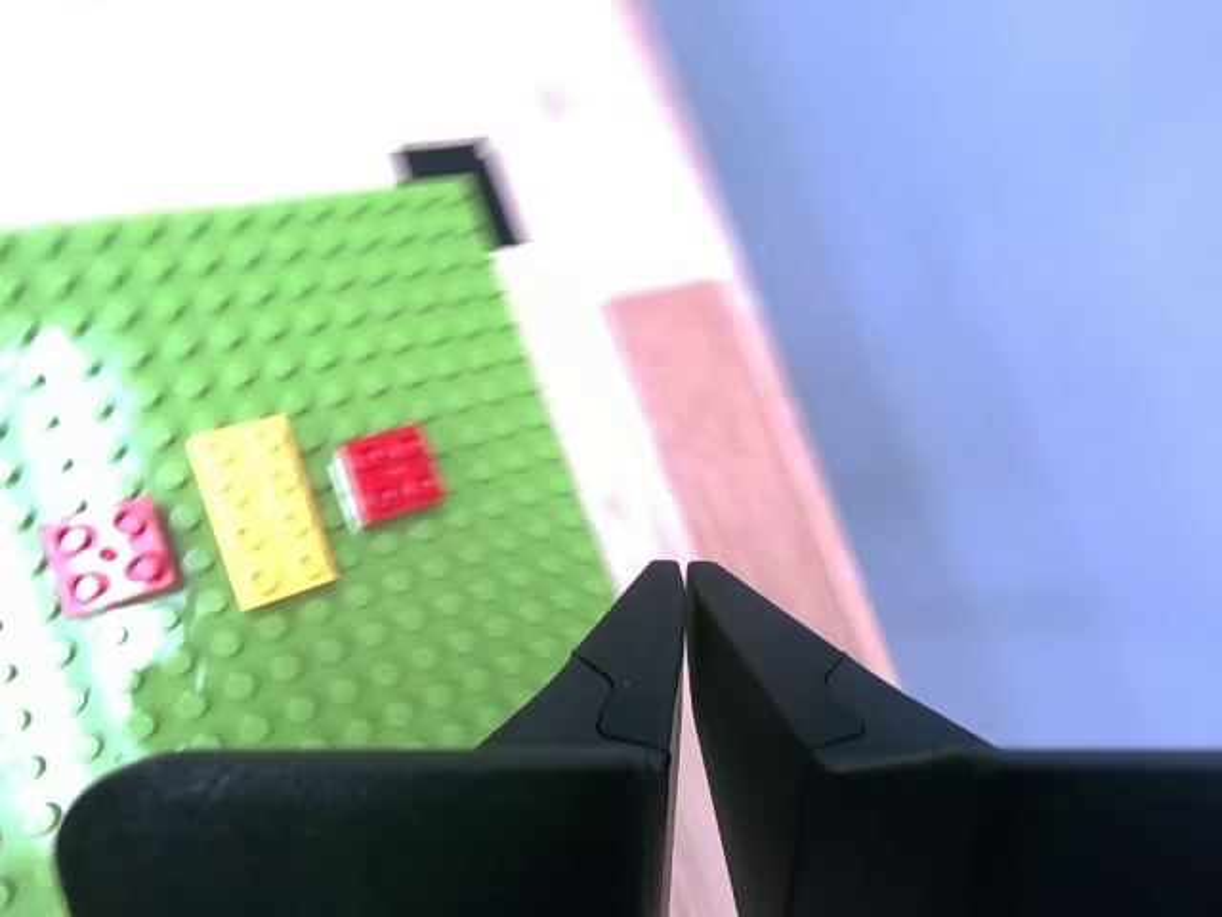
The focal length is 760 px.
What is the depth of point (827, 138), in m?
0.973
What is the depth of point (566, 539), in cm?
34.0
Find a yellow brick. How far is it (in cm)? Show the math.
Position in the image: (252, 478)
Opposite edges: (234, 427), (290, 594)
Span in the image = √((290 − 234)² + (594 − 427)²) = 176 px
Physical span ≈ 6.4 cm
Distance = focal length × physical span / span in the image = 760 × 6.4 / 176 = 27.6 cm
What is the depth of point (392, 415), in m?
0.315
